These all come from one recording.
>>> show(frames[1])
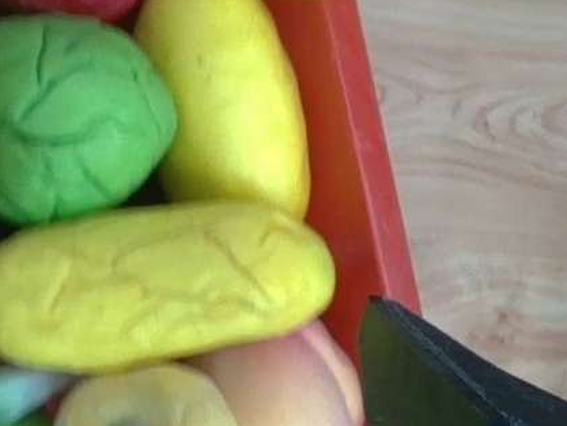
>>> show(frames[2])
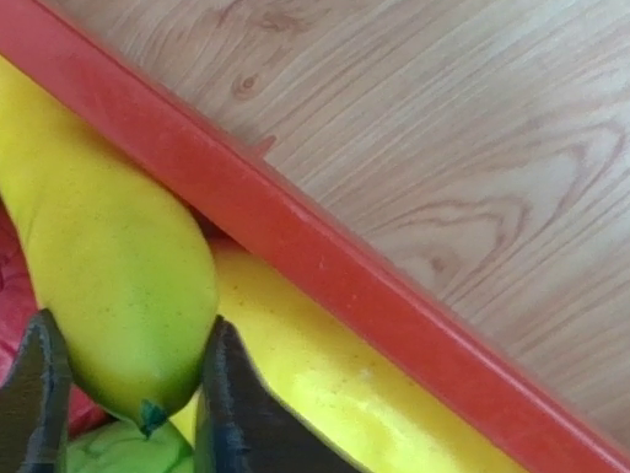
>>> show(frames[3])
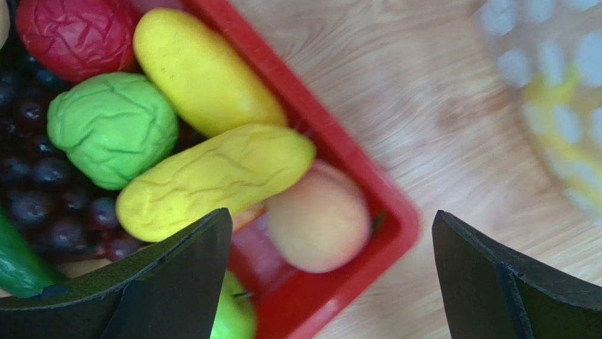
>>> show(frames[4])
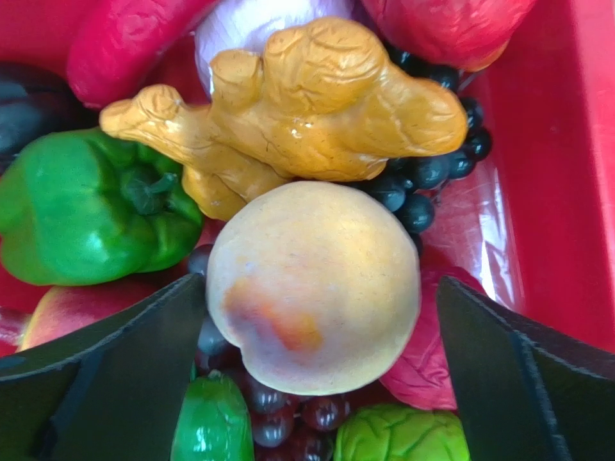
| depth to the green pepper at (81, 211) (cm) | 16.3 |
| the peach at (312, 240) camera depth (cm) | 12.8 |
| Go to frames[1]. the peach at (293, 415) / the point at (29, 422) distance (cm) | 9.2 |
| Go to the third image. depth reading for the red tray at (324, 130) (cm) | 23.5 |
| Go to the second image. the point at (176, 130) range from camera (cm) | 15.3 |
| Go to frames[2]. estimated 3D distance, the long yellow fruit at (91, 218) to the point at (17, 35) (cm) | 4.5 |
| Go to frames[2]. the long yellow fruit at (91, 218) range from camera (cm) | 13.6 |
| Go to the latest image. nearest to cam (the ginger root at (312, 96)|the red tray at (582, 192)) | ginger root |
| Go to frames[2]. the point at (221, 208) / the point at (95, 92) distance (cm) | 3.4 |
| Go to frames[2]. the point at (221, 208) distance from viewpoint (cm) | 15.5 |
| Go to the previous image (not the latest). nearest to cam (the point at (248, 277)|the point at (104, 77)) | point at (104, 77) |
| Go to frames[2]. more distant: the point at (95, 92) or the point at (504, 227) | point at (504, 227) |
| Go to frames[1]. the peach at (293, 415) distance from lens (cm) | 31.3 |
